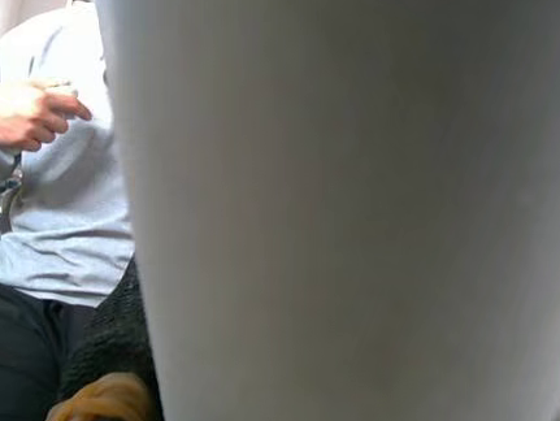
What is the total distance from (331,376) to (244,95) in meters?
0.034

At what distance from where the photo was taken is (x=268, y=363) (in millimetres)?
62

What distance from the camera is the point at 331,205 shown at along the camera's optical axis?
5.3 cm

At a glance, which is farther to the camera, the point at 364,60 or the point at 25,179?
the point at 25,179

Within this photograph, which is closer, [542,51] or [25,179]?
[542,51]

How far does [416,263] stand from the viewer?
5.4 centimetres

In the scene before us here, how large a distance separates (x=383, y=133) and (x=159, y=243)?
3.0cm

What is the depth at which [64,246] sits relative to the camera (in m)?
0.870

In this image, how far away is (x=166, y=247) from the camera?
0.204 ft

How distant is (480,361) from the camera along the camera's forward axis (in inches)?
2.40

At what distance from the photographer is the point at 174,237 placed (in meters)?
0.061

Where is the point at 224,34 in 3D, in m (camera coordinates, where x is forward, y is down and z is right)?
(0.050, -0.017, -0.005)

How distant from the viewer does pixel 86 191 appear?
0.874 metres

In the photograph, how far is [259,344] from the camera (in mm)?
61

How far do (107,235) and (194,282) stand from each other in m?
0.872

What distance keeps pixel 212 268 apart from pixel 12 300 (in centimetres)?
89.3

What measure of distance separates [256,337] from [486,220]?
0.028 metres

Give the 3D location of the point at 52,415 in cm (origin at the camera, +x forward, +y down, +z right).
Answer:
(7.1, 2.7, -3.1)

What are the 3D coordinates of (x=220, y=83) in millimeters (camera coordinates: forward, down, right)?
(51, -13, -6)

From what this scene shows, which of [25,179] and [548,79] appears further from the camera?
[25,179]

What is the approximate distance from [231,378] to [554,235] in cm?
3.9
